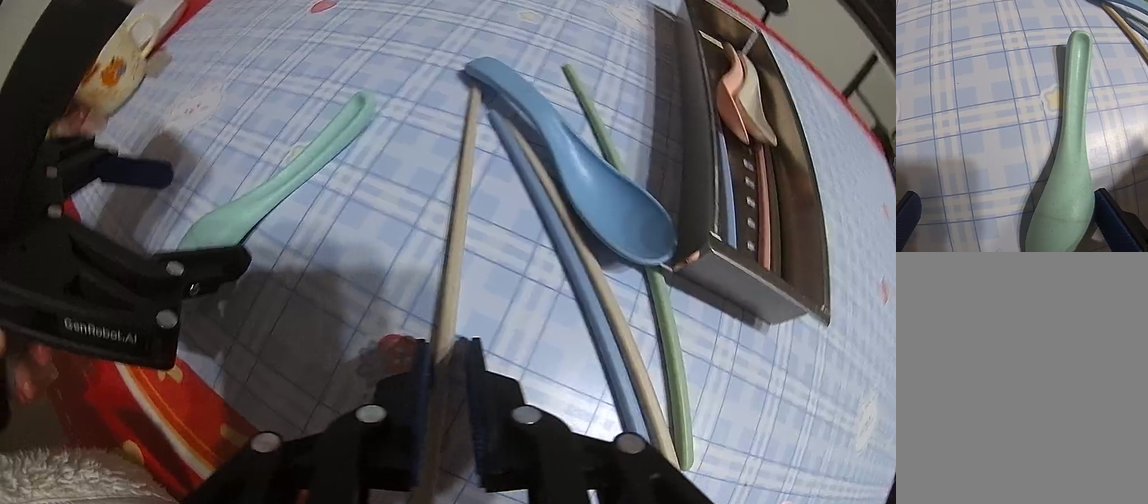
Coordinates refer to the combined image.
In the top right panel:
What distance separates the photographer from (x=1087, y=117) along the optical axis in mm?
126

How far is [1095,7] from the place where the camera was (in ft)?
0.490

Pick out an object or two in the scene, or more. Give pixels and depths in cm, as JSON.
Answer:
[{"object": "checked tablecloth", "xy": [938, 53], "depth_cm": 13.0}, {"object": "green spoon", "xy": [1061, 189], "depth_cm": 10.1}]

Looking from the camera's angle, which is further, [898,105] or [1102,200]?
[898,105]

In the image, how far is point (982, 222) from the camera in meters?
0.108

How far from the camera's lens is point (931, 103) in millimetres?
122

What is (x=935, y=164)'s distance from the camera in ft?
0.373

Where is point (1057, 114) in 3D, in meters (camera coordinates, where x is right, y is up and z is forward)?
(0.021, 0.007, 0.125)

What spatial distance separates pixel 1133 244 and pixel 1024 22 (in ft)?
0.489

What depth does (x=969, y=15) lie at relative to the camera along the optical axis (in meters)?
0.139

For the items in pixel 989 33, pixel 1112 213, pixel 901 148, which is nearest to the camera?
pixel 1112 213

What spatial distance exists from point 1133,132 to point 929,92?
13.5 cm

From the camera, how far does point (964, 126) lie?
4.72 inches

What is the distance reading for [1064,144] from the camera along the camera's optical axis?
0.371ft

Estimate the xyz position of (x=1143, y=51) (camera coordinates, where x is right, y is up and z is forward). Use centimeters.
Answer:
(9.8, 6.0, 14.1)

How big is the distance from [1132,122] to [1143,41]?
0.077m

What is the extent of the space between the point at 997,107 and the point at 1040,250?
0.085m

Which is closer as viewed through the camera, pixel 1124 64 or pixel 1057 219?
pixel 1057 219
